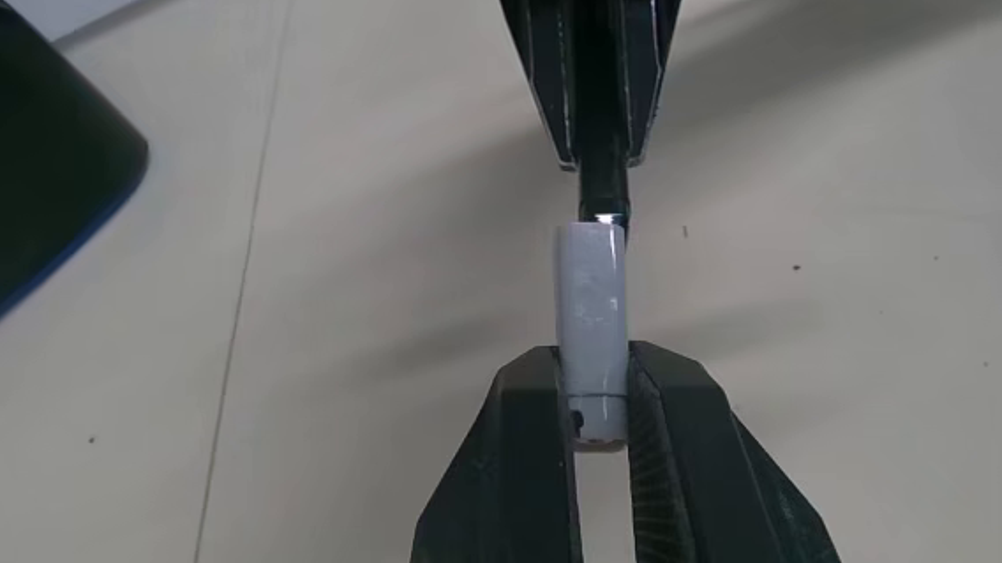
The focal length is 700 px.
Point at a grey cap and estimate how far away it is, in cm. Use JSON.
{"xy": [593, 329], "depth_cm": 9.4}
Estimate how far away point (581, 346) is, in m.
0.093
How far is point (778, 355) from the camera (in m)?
0.191
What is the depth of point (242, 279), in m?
0.295
